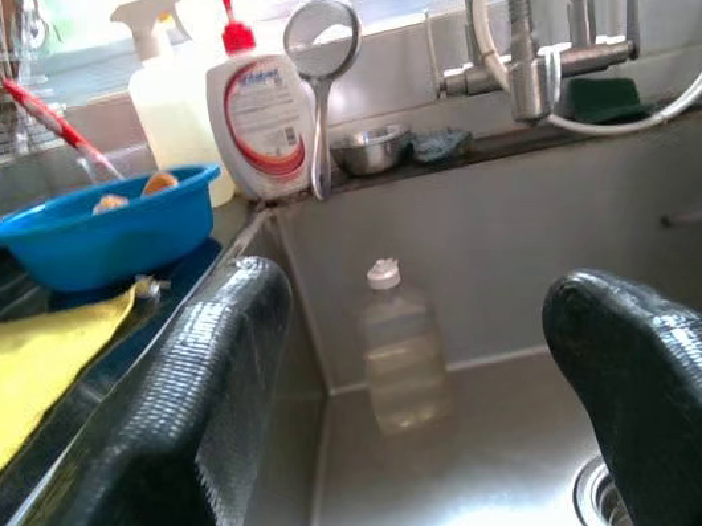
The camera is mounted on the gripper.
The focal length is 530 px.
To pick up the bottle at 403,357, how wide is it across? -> Best guess: 72mm.
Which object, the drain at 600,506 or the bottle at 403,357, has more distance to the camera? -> Looks like the bottle.
